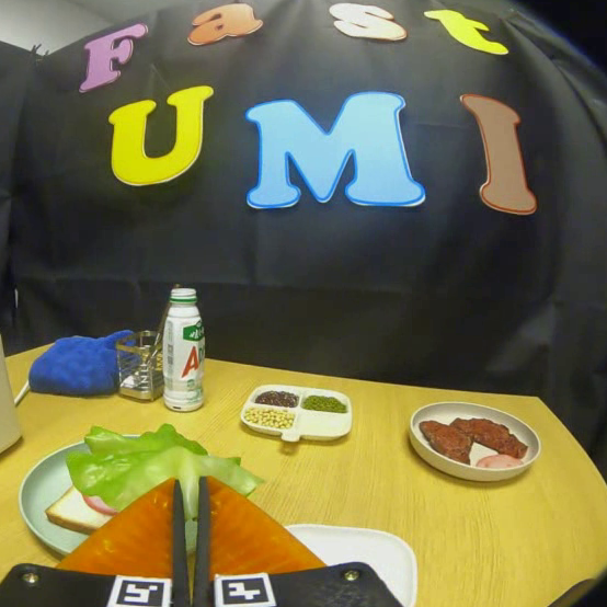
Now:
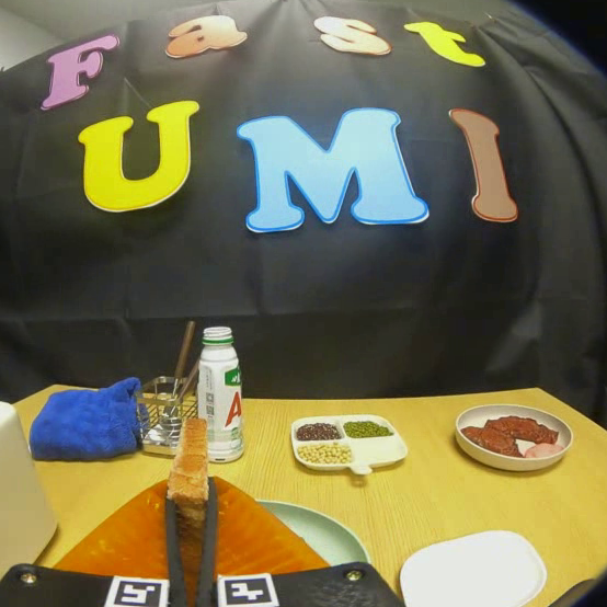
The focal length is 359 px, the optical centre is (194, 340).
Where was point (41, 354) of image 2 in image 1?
[68, 308]
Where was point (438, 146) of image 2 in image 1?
[446, 131]
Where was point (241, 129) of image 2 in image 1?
[250, 112]
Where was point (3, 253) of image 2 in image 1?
[42, 220]
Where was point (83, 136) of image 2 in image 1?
[113, 117]
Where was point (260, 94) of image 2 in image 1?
[271, 79]
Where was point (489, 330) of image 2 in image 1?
[487, 324]
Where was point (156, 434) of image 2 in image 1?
[132, 379]
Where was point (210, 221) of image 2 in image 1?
[217, 197]
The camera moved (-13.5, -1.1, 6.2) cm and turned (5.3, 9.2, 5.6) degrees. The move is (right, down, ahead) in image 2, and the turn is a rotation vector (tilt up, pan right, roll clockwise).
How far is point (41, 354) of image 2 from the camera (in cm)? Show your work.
In image 1: (68, 308)
Lens distortion: too large to triangulate
Estimated depth ≈ 86.6 cm
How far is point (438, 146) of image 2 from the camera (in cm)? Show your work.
In image 1: (446, 131)
Lens distortion: too large to triangulate
Estimated depth ≈ 50.4 cm
